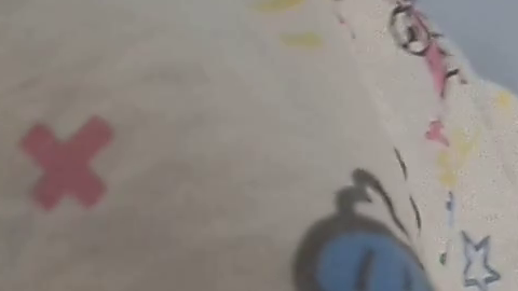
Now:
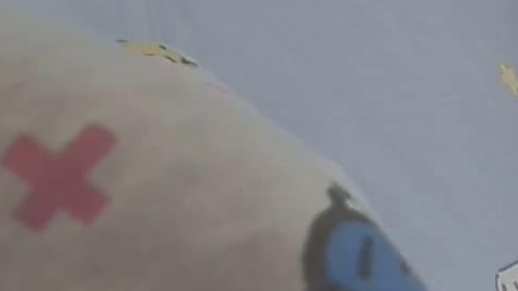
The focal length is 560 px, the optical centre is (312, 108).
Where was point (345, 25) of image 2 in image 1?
out of view
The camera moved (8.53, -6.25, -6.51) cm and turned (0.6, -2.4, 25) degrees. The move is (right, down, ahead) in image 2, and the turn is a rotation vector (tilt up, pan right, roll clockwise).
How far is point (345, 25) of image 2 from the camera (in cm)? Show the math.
Match in image 1: out of view, so can't triangulate
Estimated depth ≈ 39.8 cm
